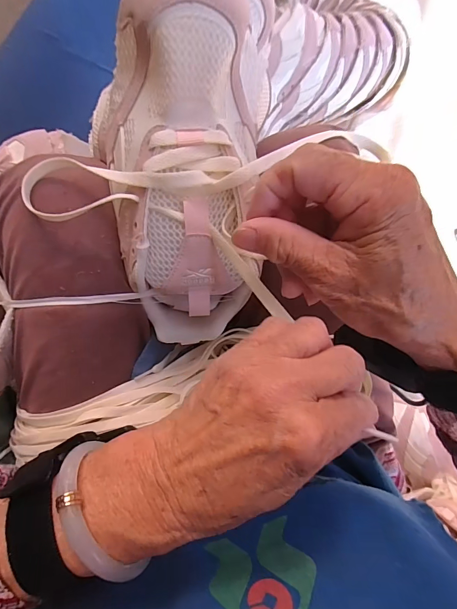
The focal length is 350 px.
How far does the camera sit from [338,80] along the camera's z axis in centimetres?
62.3

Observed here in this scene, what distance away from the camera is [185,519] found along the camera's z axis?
144 millimetres

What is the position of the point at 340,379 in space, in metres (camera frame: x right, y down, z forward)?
(0.048, 0.034, 0.157)

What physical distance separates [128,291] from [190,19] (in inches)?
6.29

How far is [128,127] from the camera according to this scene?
0.232 meters

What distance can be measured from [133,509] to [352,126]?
2.554 ft

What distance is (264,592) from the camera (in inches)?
7.53

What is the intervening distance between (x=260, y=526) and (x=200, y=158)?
0.237m

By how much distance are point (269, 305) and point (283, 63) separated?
1.629ft

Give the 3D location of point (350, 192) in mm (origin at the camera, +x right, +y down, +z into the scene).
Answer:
(51, -46, 166)

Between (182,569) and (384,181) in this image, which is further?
(182,569)

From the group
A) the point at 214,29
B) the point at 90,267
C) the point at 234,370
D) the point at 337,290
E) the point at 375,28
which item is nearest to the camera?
the point at 234,370

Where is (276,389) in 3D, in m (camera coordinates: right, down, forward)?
(0.019, 0.036, 0.144)

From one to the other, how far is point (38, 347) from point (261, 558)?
213 mm

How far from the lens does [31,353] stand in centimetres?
25.9

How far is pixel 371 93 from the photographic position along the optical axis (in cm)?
66.6

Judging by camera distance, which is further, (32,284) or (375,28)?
(375,28)

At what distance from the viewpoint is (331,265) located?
0.586 ft

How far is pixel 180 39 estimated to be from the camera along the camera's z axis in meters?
0.200

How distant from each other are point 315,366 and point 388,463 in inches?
11.72

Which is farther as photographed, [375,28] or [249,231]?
[375,28]

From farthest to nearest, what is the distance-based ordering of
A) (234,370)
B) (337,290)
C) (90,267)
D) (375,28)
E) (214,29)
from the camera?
(375,28) > (90,267) > (214,29) > (337,290) > (234,370)

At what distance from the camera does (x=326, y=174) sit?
169 millimetres
